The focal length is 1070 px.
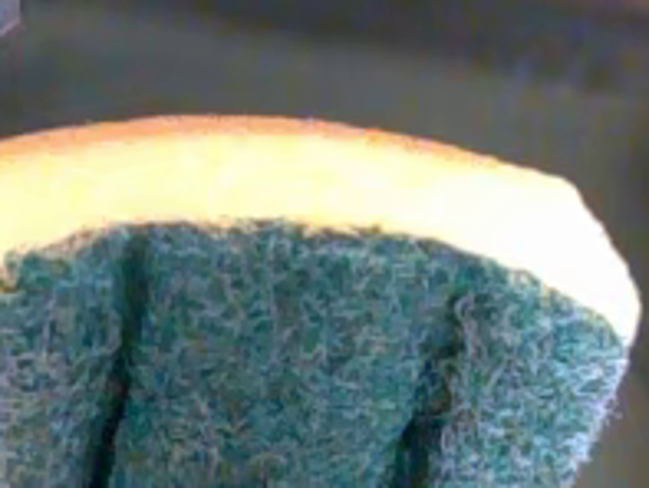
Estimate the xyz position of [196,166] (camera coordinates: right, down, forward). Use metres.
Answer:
(-0.008, -0.005, 0.068)

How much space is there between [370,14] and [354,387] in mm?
168

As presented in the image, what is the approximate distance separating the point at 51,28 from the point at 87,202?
0.176 meters

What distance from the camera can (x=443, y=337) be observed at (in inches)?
2.83

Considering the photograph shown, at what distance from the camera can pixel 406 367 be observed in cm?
7.2

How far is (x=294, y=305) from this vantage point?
0.226 feet

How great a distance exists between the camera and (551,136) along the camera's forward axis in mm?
239

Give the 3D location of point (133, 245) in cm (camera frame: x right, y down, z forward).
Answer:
(-1.2, 0.0, 6.7)

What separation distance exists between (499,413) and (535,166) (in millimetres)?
170

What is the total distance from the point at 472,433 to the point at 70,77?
0.176m

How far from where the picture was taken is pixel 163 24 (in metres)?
0.234

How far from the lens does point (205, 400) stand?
0.071 metres

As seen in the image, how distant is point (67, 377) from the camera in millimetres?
69

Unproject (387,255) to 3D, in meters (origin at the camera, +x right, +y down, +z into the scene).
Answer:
(0.004, 0.001, 0.069)

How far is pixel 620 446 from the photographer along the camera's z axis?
9.18 inches

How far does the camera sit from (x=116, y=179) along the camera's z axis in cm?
6.7
